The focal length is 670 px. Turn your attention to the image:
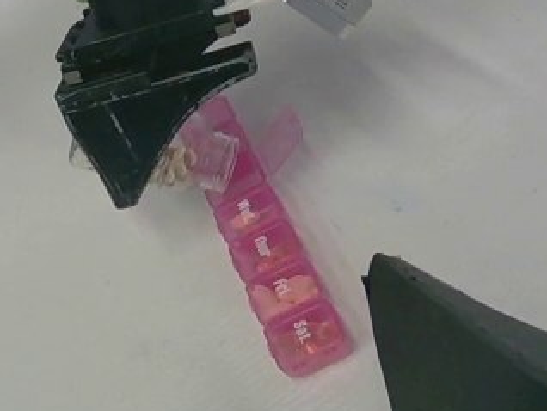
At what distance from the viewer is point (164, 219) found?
445mm

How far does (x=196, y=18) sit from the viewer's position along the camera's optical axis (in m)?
0.312

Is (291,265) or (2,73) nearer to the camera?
(291,265)

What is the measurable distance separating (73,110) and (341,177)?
17.6 cm

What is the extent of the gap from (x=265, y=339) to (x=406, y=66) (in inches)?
7.98

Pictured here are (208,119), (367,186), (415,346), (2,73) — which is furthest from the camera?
(2,73)

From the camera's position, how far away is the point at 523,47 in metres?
0.433

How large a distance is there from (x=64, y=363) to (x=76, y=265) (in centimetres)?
7.0

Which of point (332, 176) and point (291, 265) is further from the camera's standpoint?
point (332, 176)

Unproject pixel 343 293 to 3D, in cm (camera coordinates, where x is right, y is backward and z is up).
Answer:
(3.7, -38.2, -4.8)

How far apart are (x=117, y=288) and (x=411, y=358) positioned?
32.5 cm

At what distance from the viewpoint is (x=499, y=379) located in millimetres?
95

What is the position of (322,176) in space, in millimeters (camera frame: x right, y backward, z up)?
(29, -426, 18)

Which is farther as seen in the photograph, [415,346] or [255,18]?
[255,18]

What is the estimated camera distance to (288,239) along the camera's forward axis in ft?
1.264

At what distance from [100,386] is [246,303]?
0.330 feet

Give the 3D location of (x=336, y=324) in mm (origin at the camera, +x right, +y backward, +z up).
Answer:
(31, -350, -60)

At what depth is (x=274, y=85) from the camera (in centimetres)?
47.8

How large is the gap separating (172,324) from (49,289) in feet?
0.333

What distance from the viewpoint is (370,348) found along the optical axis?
0.361 metres

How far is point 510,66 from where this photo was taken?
0.428 m

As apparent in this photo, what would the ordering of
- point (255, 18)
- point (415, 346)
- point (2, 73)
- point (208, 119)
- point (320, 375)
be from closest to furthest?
point (415, 346)
point (320, 375)
point (208, 119)
point (255, 18)
point (2, 73)

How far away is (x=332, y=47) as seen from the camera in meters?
0.480
